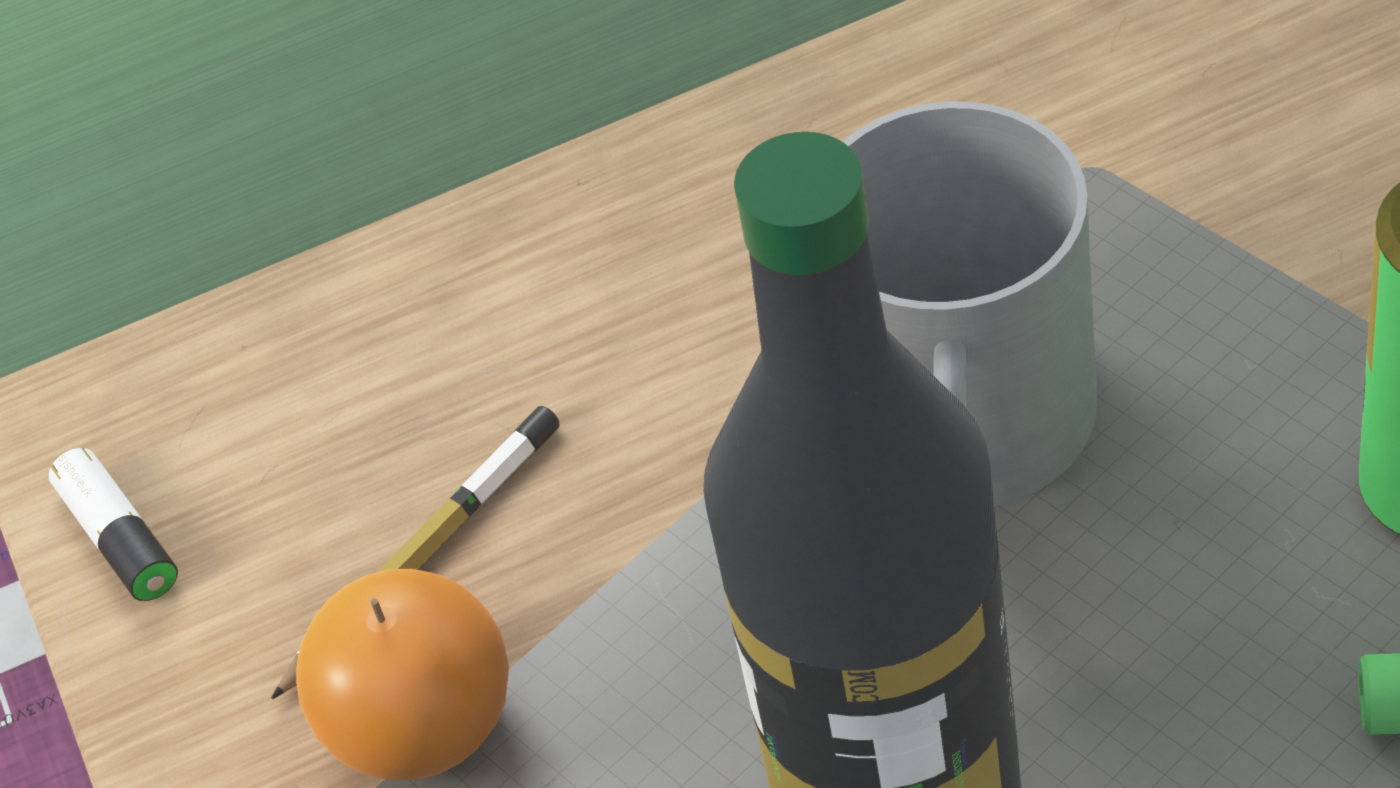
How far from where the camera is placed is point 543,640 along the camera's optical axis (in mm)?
964

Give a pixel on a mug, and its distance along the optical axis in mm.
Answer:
[978,237], 995 mm

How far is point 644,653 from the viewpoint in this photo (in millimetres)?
955

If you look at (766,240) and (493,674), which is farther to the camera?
(493,674)

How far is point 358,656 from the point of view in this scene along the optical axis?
0.895 meters

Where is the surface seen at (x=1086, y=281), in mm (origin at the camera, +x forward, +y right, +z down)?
(930, 125, -37)

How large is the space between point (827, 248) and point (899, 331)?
0.798ft

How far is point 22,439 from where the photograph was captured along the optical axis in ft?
3.453

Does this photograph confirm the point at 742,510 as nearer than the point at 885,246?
Yes

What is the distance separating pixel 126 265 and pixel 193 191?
4.5cm

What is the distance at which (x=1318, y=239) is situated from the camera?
3.370ft

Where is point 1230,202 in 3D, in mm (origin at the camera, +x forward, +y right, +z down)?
(1044, 193, -70)

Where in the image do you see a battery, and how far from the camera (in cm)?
(113, 524), 99.8 cm

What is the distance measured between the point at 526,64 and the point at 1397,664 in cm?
50.0

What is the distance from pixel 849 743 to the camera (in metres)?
0.790

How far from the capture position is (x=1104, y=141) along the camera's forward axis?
1.071m

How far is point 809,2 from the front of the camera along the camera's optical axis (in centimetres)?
126.9

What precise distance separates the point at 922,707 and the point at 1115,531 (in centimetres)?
20.1

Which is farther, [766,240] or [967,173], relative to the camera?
[967,173]
